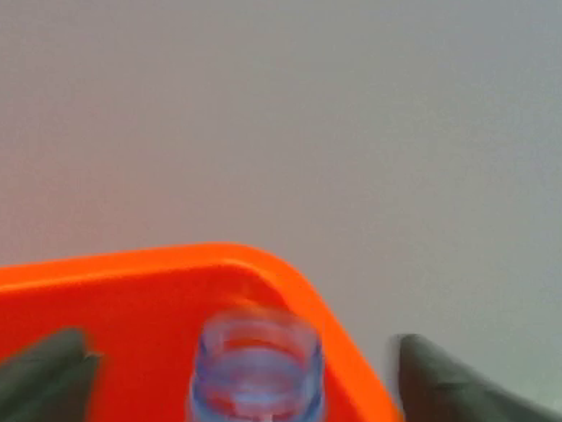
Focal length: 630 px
Is the spot at pixel (107, 382) more than 510 mm from where the picture was taken? Reply YES or NO.
Answer: NO
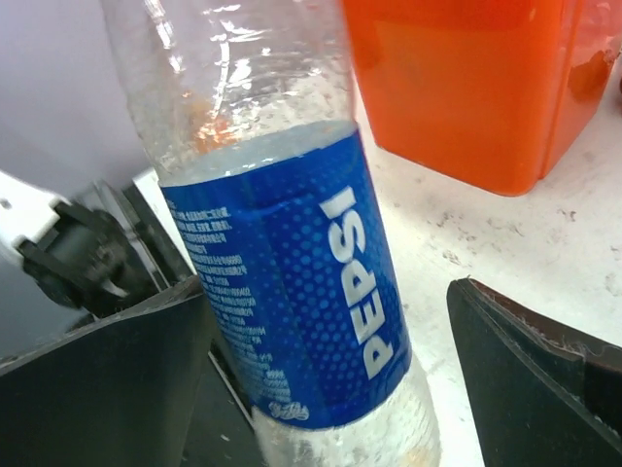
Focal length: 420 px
Is the spot at pixel (420, 298) more than 190 mm from where the picture was taken? Reply YES or NO.
Answer: YES
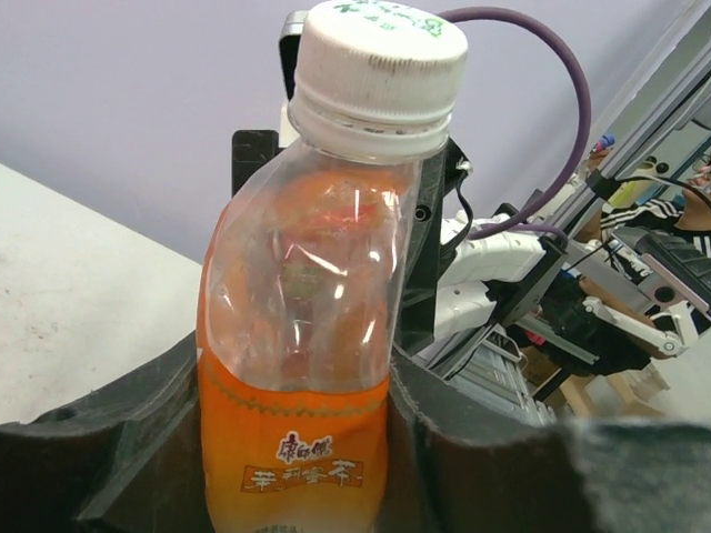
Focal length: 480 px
Is the spot at pixel (489, 106) more than 300 mm from where the picture was taken? Reply YES or NO.
Answer: YES
